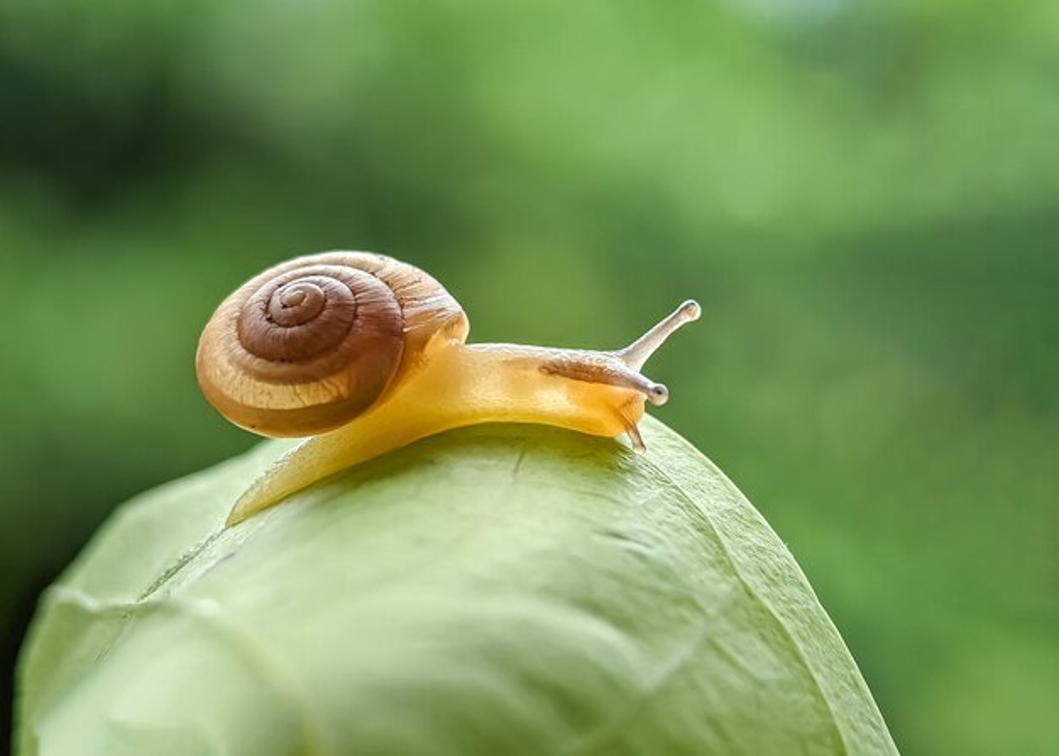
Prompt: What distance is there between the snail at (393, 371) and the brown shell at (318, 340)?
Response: 4 mm.

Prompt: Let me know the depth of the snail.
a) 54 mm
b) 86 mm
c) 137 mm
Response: b

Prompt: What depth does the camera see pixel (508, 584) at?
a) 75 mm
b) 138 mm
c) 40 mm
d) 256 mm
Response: a

